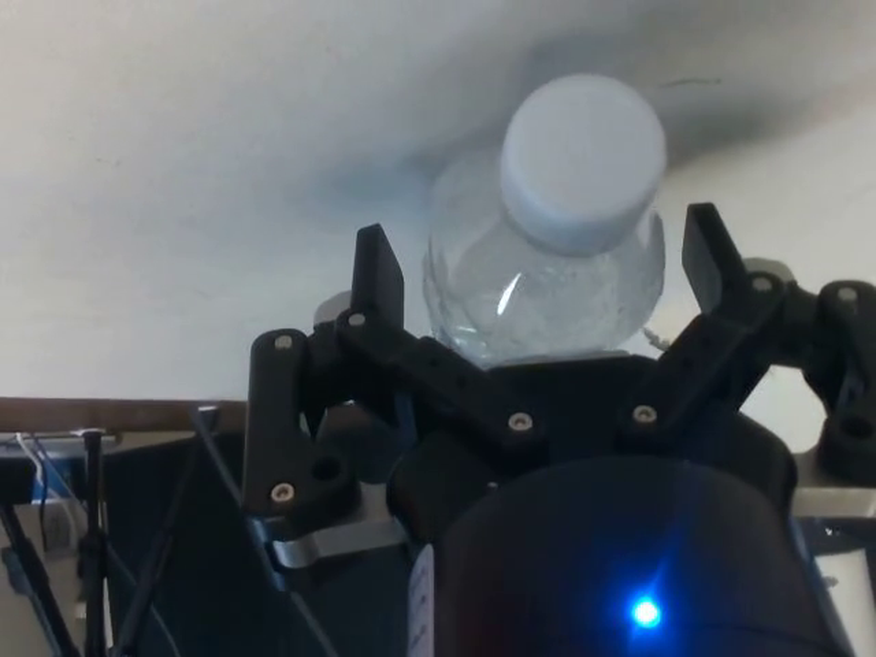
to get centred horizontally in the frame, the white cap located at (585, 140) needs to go left.
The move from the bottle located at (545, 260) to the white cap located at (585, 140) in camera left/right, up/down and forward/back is 0 centimetres to the right, 2 centimetres up and 2 centimetres back.
